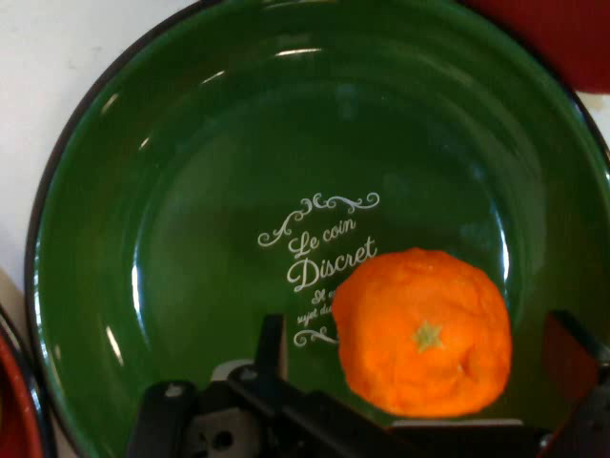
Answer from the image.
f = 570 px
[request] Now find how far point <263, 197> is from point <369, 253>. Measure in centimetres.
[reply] 5.0 centimetres
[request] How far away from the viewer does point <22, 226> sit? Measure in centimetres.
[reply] 24.6 centimetres
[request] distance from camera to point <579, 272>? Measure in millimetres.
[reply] 226 millimetres
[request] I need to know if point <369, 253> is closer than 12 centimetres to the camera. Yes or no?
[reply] no
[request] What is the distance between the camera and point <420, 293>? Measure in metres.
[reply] 0.192 metres
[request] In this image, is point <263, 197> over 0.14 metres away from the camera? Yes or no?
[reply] yes
